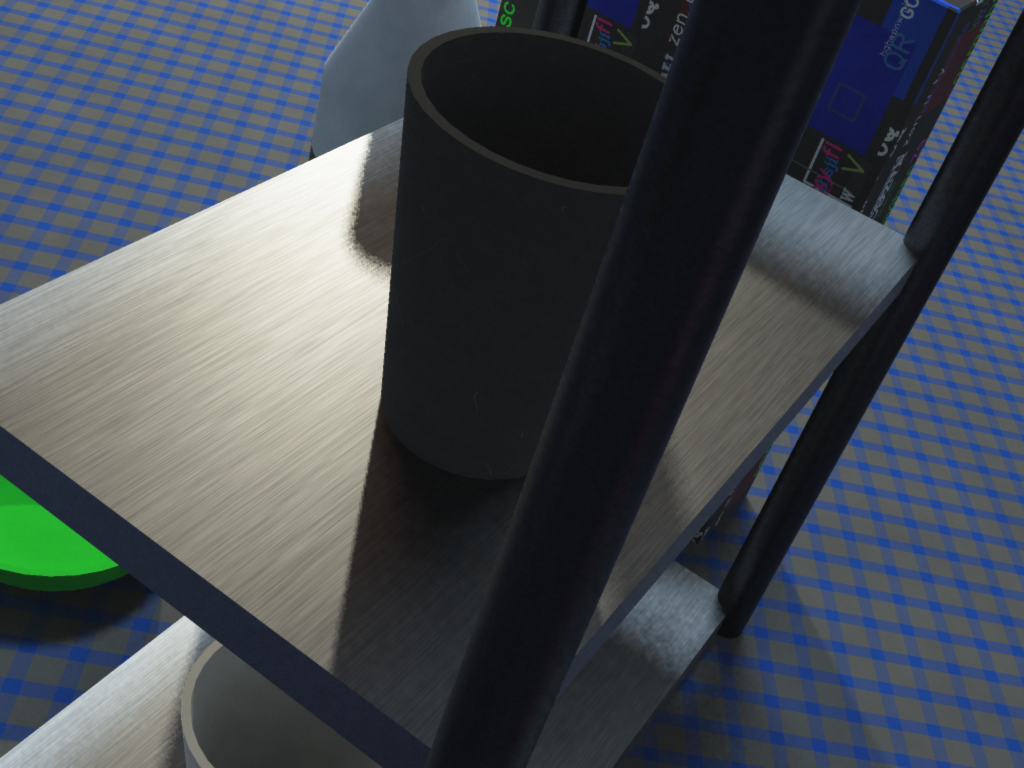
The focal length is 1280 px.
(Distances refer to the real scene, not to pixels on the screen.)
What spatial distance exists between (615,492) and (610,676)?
37.7cm

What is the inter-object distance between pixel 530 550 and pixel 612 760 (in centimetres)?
34.2

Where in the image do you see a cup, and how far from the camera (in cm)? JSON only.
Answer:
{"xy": [501, 233], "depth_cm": 27.2}

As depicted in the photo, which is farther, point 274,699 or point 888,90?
point 888,90

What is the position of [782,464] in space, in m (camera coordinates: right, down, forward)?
(0.152, 0.045, 0.723)

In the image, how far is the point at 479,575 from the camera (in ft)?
0.993

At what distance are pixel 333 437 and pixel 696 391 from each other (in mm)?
113

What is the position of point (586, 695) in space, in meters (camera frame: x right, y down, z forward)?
(0.032, 0.132, 0.545)

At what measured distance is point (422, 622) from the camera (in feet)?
0.944

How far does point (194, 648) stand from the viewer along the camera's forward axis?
0.515 meters

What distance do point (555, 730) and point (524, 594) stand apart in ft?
1.091

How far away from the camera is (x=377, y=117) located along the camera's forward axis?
529mm

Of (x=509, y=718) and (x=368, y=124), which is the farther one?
(x=368, y=124)

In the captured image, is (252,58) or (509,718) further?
(252,58)

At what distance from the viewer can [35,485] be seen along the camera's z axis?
12.00 inches

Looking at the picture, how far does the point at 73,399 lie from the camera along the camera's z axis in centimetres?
31.4

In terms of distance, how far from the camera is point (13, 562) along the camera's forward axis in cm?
54.0

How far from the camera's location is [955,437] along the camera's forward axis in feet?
2.573
